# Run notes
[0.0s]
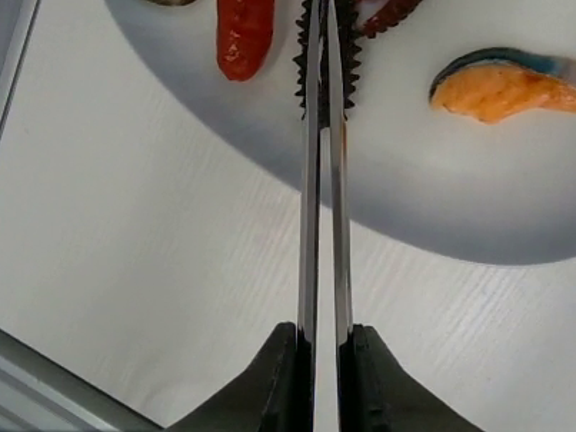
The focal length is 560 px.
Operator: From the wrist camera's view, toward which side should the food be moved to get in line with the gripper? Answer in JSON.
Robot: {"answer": "left"}
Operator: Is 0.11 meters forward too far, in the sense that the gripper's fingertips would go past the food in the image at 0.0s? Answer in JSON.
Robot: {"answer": false}
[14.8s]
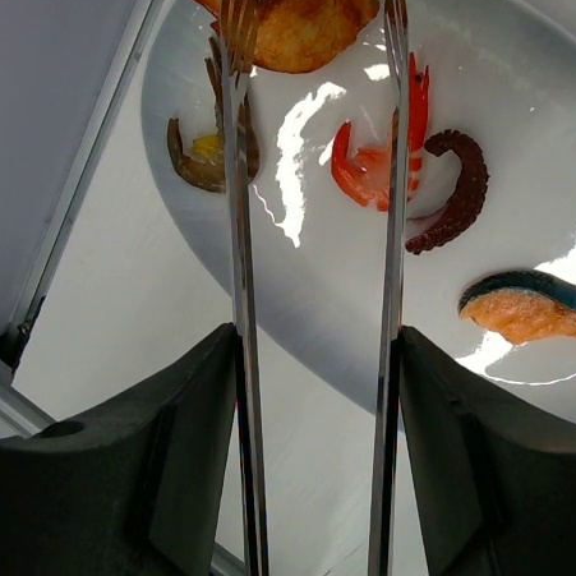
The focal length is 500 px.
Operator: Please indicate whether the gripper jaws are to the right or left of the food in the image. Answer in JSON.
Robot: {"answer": "left"}
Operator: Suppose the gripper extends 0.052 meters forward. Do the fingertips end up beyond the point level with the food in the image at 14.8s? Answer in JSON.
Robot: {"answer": false}
